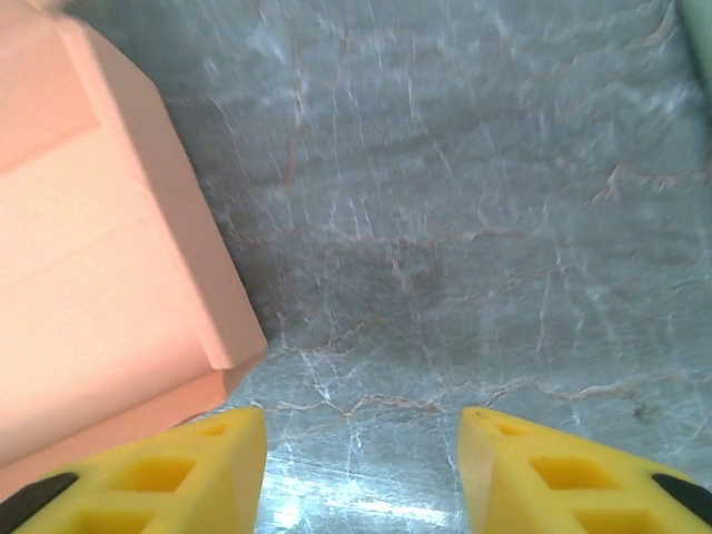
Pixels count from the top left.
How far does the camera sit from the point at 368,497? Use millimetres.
Approximately 147 mm.
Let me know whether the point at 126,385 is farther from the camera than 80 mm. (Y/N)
Y.
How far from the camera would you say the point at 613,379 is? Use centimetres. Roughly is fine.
Roughly 14 cm from the viewpoint.
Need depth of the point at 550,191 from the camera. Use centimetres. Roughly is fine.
It's roughly 14 cm from the lens.
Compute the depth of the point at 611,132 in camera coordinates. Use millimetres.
About 142 mm.
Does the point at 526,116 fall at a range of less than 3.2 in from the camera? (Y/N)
N.
